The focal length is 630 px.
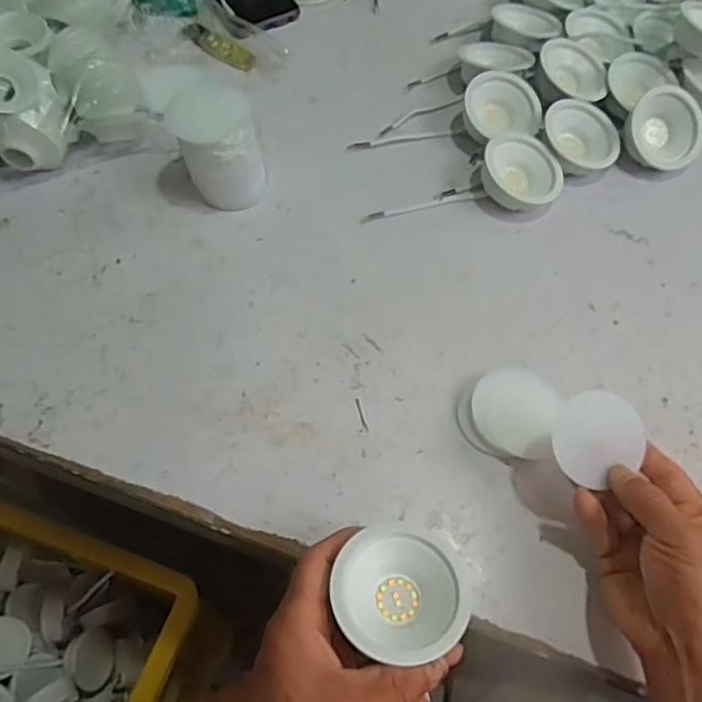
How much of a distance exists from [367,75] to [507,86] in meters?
0.139

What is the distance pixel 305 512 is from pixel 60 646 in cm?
59.2

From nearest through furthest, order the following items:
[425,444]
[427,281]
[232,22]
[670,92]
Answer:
[425,444] → [427,281] → [670,92] → [232,22]

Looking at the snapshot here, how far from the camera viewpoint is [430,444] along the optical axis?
0.440m

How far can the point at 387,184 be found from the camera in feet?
1.814

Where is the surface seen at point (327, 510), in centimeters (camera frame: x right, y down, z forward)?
(-1.6, 10.5, 41.7)

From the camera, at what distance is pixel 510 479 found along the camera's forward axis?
43.1 centimetres

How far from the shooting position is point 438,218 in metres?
0.533

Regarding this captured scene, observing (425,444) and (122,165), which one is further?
(122,165)

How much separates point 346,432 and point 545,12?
1.581 ft

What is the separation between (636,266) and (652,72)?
0.216 meters

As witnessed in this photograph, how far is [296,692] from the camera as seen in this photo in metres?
0.295

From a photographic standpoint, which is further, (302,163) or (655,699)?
(302,163)

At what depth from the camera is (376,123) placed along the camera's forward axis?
587mm

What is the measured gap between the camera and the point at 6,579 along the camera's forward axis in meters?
0.804

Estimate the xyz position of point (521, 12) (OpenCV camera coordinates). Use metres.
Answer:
(0.169, -0.336, 0.628)

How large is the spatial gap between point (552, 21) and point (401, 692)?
23.94 inches

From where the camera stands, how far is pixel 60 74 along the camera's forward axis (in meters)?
0.536

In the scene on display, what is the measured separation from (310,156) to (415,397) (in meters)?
0.248

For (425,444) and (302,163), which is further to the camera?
(302,163)

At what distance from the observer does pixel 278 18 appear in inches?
25.17

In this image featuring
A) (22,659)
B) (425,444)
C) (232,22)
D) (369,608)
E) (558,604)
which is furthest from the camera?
(22,659)

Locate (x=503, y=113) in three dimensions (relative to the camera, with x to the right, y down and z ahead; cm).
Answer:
(13.7, -21.3, 56.9)
